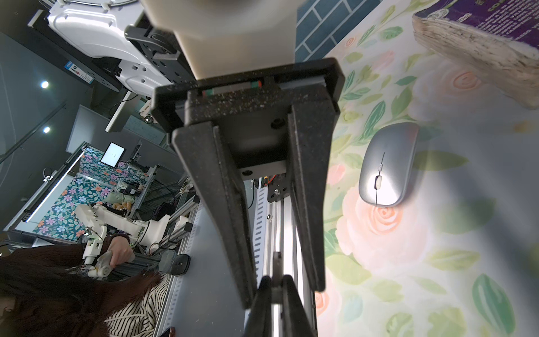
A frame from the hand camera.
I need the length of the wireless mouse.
About 10.9 cm, I think.
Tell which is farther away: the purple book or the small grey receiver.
I'd go with the purple book.
